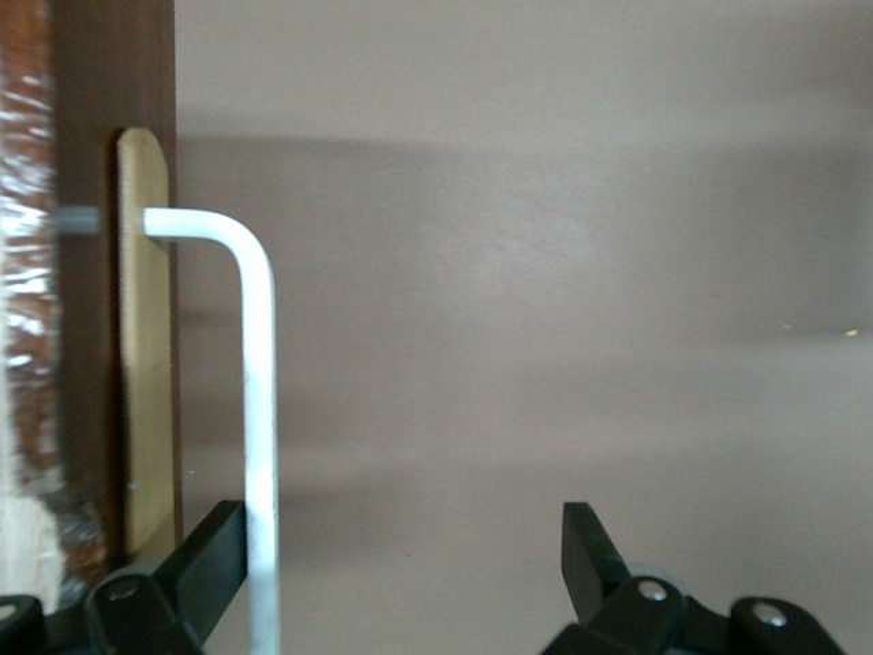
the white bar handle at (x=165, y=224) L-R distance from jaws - left 6.1 centimeters
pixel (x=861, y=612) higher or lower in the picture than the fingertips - lower
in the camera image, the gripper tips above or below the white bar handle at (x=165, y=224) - below
